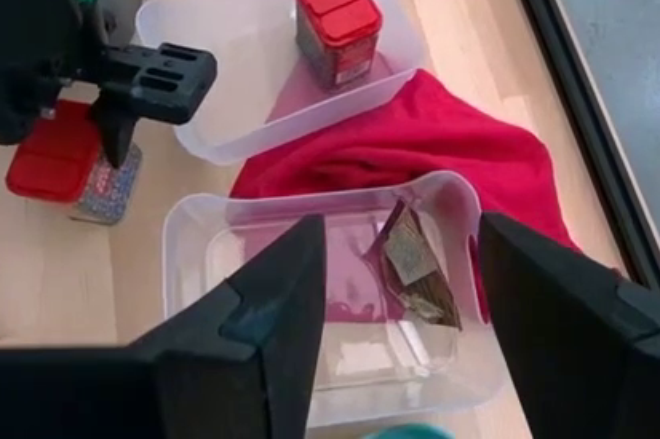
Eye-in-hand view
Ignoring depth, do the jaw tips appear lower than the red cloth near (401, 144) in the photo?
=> yes
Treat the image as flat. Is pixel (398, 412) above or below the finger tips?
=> below
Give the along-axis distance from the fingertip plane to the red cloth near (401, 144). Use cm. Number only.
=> 25
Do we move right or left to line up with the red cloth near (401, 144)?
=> right
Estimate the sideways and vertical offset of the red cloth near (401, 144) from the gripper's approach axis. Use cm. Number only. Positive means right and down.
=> (3, 7)
